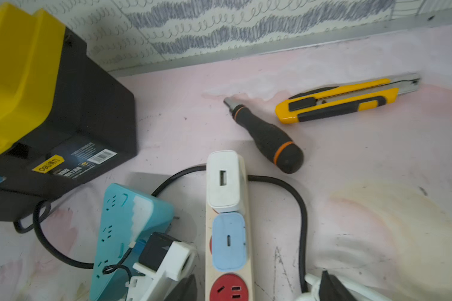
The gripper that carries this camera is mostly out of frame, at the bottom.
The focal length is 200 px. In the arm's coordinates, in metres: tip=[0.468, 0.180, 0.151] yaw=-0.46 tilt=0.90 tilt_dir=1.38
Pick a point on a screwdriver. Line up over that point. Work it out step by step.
Screwdriver: pixel (266, 137)
Where the gripper would land: (297, 274)
Error right in the image ≈ -0.020 m
Error up in the image ≈ 0.136 m
Image right, in the arm's axes = (cos(yaw), sin(yaw)) = (cos(-0.46), sin(-0.46)) = (0.896, -0.444)
Image up, in the arm's axes = (-sin(yaw), cos(yaw)) = (0.444, 0.896)
Move = error right × image right + error up × image up = -0.020 × (0.896, -0.444) + 0.136 × (0.444, 0.896) = (0.042, 0.131) m
Target = tip + move = (0.468, 0.180) + (0.042, 0.131) = (0.510, 0.311) m
Distance to move = √(0.042² + 0.131²) = 0.138 m
Lined up before the move (within 0.02 m)? 0.138 ≥ 0.02, so no
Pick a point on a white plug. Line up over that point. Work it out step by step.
White plug: pixel (222, 179)
Where the gripper would land: (297, 274)
Error right in the image ≈ -0.042 m
Error up in the image ≈ 0.069 m
Image right, in the arm's axes = (cos(yaw), sin(yaw)) = (cos(-0.46), sin(-0.46)) = (0.896, -0.444)
Image up, in the arm's axes = (-sin(yaw), cos(yaw)) = (0.444, 0.896)
Move = error right × image right + error up × image up = -0.042 × (0.896, -0.444) + 0.069 × (0.444, 0.896) = (-0.007, 0.080) m
Target = tip + move = (0.468, 0.180) + (-0.007, 0.080) = (0.461, 0.260) m
Distance to move = √((-0.007)² + 0.080²) = 0.080 m
Lined up before the move (within 0.02 m)? 0.080 ≥ 0.02, so no
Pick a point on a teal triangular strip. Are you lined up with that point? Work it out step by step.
Teal triangular strip: pixel (123, 239)
Where the gripper would land: (297, 274)
Error right in the image ≈ -0.205 m
Error up in the image ≈ 0.033 m
Image right, in the arm's axes = (cos(yaw), sin(yaw)) = (cos(-0.46), sin(-0.46)) = (0.896, -0.444)
Image up, in the arm's axes = (-sin(yaw), cos(yaw)) = (0.444, 0.896)
Move = error right × image right + error up × image up = -0.205 × (0.896, -0.444) + 0.033 × (0.444, 0.896) = (-0.169, 0.121) m
Target = tip + move = (0.468, 0.180) + (-0.169, 0.121) = (0.299, 0.301) m
Distance to move = √((-0.169)² + 0.121²) = 0.208 m
Lined up (within 0.02 m)? 0.208 ≥ 0.02, so no
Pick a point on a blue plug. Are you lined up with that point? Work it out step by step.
Blue plug: pixel (229, 241)
Where the gripper would land: (297, 274)
Error right in the image ≈ -0.044 m
Error up in the image ≈ 0.026 m
Image right, in the arm's axes = (cos(yaw), sin(yaw)) = (cos(-0.46), sin(-0.46)) = (0.896, -0.444)
Image up, in the arm's axes = (-sin(yaw), cos(yaw)) = (0.444, 0.896)
Move = error right × image right + error up × image up = -0.044 × (0.896, -0.444) + 0.026 × (0.444, 0.896) = (-0.028, 0.043) m
Target = tip + move = (0.468, 0.180) + (-0.028, 0.043) = (0.440, 0.223) m
Distance to move = √((-0.028)² + 0.043²) = 0.051 m
Lined up (within 0.02 m)? 0.051 ≥ 0.02, so no
